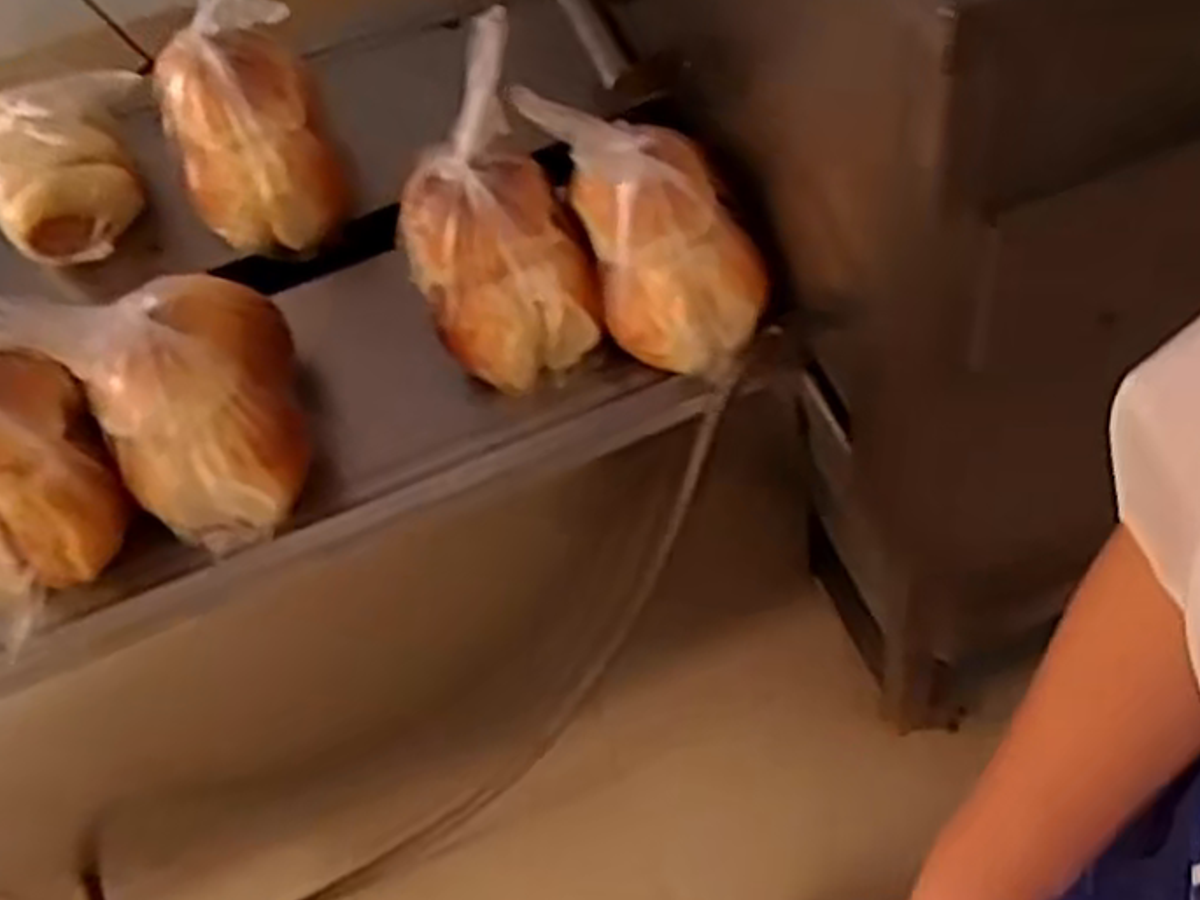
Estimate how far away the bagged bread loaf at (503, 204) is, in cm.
104.4
